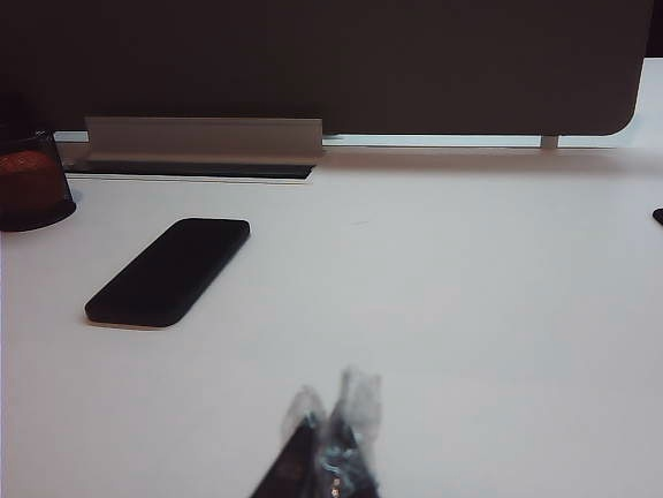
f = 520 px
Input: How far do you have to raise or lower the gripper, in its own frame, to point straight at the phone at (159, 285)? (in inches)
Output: down 8 in
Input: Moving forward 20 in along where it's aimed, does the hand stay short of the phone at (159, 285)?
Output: no
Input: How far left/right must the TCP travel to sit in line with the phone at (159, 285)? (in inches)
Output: left 7 in
